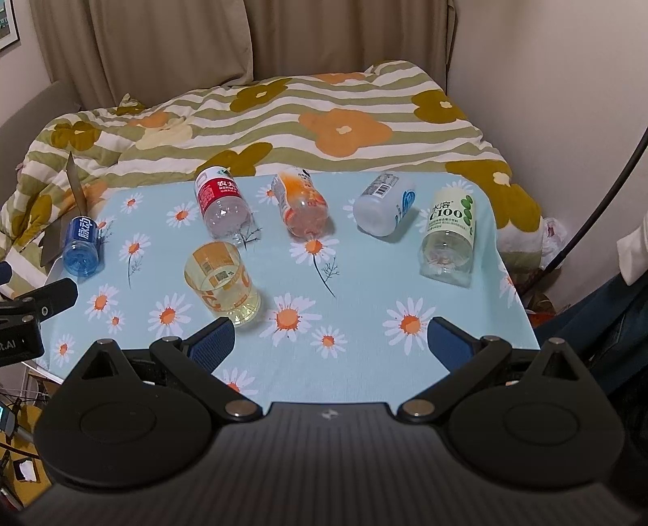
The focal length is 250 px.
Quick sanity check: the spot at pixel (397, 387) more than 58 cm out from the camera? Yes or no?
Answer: no
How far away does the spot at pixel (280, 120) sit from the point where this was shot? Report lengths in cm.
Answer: 81.9
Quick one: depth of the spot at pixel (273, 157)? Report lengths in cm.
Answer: 70.4
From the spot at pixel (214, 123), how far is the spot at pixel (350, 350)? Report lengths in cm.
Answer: 103.6
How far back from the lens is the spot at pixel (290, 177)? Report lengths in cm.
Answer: 36.4
